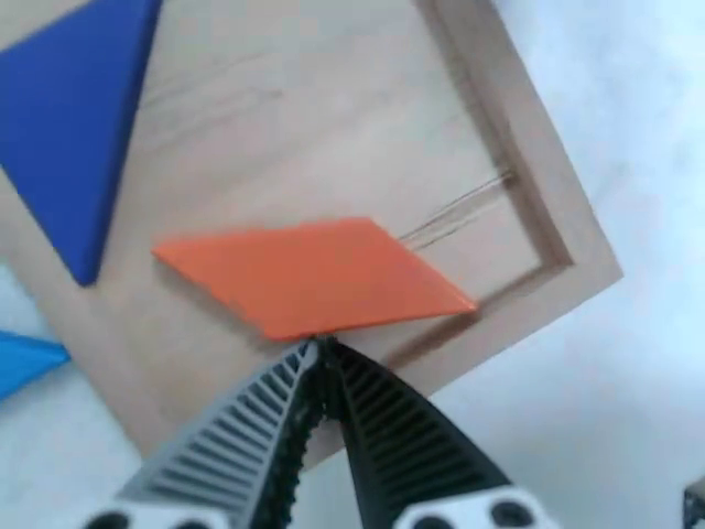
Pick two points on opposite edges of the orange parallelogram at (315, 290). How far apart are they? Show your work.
Actual span ≈ 2.6 cm
Opposite edges: (307, 224), (321, 333)
Span in pixels = √((321 - 307)² + (333 - 224)²) = 110 px
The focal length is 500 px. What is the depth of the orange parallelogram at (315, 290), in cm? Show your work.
Distance from the camera = focal length · actual span / span in pixels = 500 · 2.6 / 110 = 11.8 cm
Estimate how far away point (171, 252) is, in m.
0.112
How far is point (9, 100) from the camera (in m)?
0.105
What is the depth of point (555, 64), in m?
0.120
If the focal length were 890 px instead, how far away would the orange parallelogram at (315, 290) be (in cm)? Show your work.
Distance from the camera = focal length · actual span / span in pixels = 890 · 2.6 / 110 = 21.0 cm
